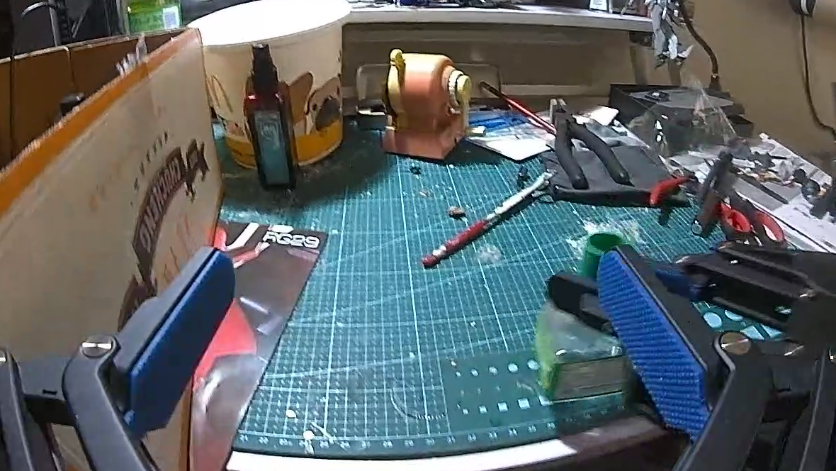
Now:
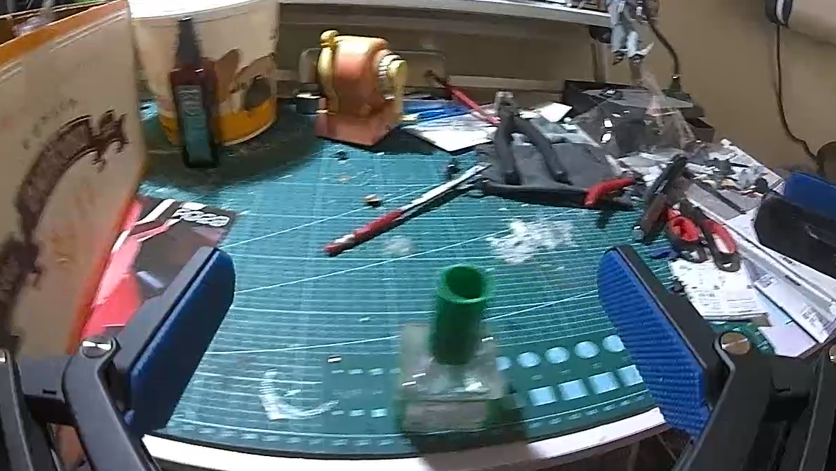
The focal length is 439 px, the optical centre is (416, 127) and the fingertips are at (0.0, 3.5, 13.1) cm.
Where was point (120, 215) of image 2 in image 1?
[209, 242]
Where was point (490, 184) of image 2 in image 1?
[561, 190]
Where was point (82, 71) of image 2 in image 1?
[172, 104]
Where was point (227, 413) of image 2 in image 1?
[361, 425]
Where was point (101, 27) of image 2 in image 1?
[182, 57]
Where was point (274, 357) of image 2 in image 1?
[395, 368]
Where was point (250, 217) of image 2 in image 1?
[339, 236]
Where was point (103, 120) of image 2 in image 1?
[189, 151]
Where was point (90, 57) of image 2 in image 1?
[176, 89]
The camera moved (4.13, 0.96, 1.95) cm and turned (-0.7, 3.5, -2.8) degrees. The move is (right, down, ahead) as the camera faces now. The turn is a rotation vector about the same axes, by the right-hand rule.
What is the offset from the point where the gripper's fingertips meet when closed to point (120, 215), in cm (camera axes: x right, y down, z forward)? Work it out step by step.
In image 1: (209, 242)
Lens distortion: too large to triangulate
Depth by eye ≈ 26.3 cm
Right of the camera ≈ -21.7 cm
Down from the camera ≈ 6.4 cm
From the fingertips = (right, down, depth) - fingertips = (-21.7, 6.4, 26.3) - (0.0, 3.5, 13.1) = (-21.7, 2.9, 13.2) cm
If I closed now, would that point be between the fingertips? no
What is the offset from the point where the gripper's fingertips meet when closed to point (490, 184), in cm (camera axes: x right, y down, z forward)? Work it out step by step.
In image 1: (561, 190)
Lens distortion: too large to triangulate
Depth by eye ≈ 36.2 cm
Right of the camera = (x - centre x) * depth / focal length = (490 - 416) * 36.2 / 439 = 6.1 cm
Down from the camera = (y - centre y) * depth / focal length = (184 - 127) * 36.2 / 439 = 4.7 cm
From the fingertips = (right, down, depth) - fingertips = (6.1, 4.7, 36.2) - (0.0, 3.5, 13.1) = (6.1, 1.2, 23.1) cm
If I closed now, would that point be between the fingertips? no
